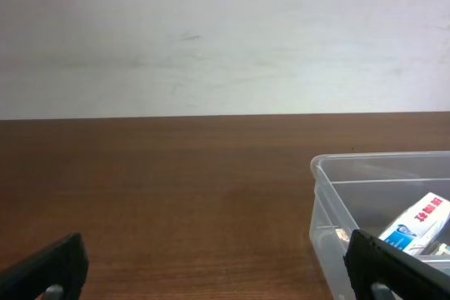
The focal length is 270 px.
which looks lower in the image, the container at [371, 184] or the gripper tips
The gripper tips.

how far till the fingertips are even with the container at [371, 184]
17.6 centimeters.

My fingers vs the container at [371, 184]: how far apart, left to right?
Right 16.6 centimeters.

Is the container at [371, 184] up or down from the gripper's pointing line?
Down.

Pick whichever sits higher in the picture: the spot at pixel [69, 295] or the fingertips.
The fingertips.

